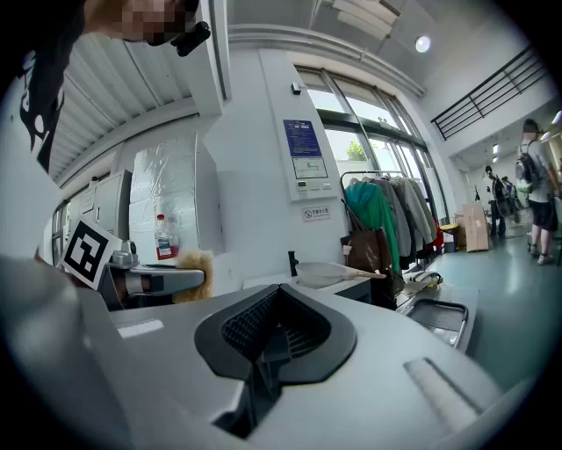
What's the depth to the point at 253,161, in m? 1.05 m
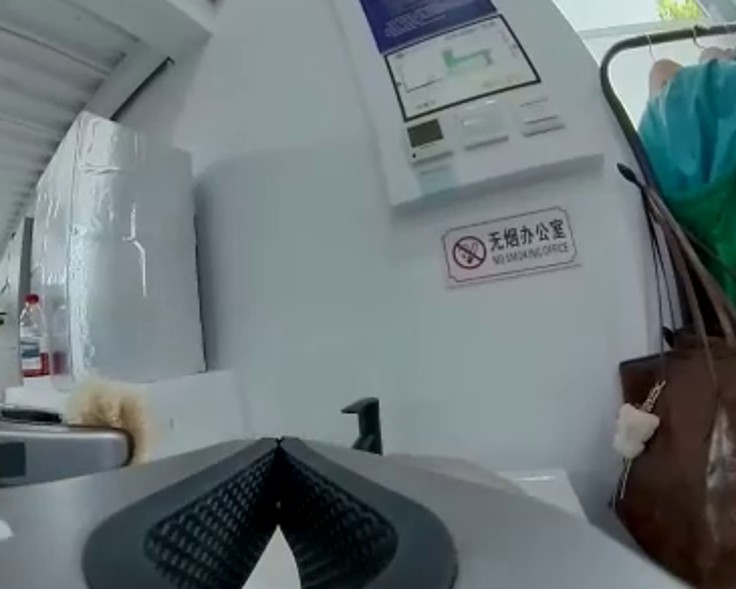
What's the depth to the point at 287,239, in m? 0.74 m
